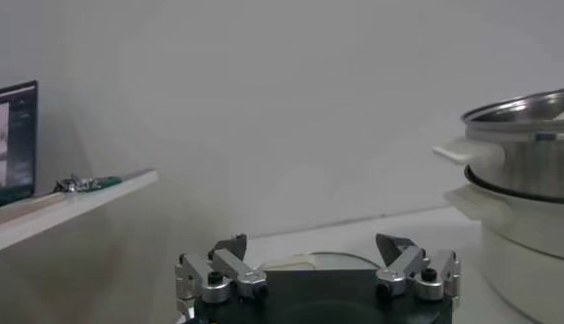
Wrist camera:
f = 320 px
- camera-to-point column 68, row 256 distance: 0.856 m
- additional distance point column 99, row 147 beyond the steamer located at column 547, row 178: 0.511 m
- range to point column 166, row 103: 0.735 m
- point column 278, row 110 camera distance: 0.698 m
- depth order point column 525, row 302 vs point column 291, row 3 - farther: point column 291, row 3
- point column 282, row 119 distance to camera: 0.701 m
- true distance point column 282, row 119 to the steamer located at column 547, row 178: 0.500 m
